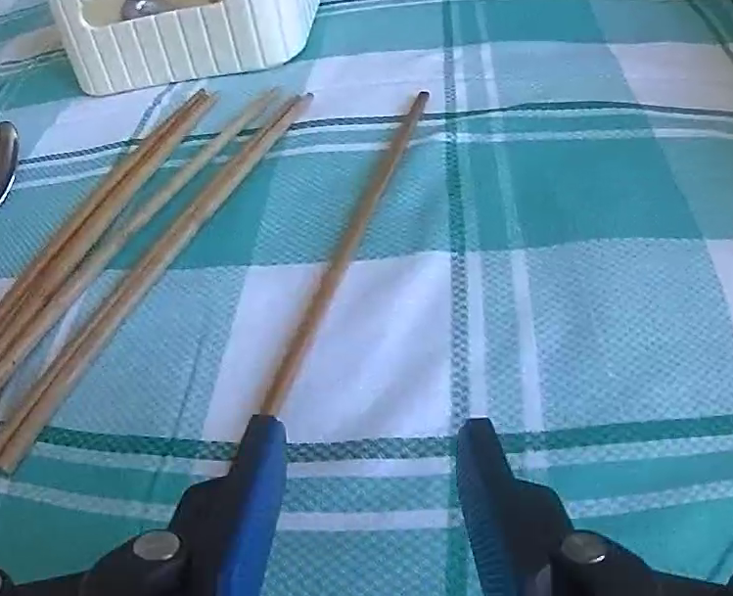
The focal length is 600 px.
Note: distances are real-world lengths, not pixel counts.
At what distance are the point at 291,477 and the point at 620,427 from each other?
0.097 metres

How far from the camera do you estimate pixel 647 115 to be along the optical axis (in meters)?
0.261

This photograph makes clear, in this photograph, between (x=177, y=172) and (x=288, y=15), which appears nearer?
(x=177, y=172)

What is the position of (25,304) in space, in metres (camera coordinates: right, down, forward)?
(-0.141, 0.004, 0.221)

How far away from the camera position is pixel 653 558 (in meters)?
0.136

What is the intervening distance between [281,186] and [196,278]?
5.8 centimetres

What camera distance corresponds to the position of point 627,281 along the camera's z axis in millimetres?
197

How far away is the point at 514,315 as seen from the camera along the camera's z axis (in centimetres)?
19.7

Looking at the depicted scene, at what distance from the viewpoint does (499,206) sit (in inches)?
9.12

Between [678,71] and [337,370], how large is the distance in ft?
0.833

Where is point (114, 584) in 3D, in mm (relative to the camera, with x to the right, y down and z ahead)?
(-33, 38, 68)

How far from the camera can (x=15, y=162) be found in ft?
0.963

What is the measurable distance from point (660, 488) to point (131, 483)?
15.6 centimetres

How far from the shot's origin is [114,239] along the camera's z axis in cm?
24.1

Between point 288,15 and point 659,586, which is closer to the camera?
point 659,586

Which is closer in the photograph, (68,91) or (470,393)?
(470,393)

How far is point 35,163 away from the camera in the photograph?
30.7 centimetres
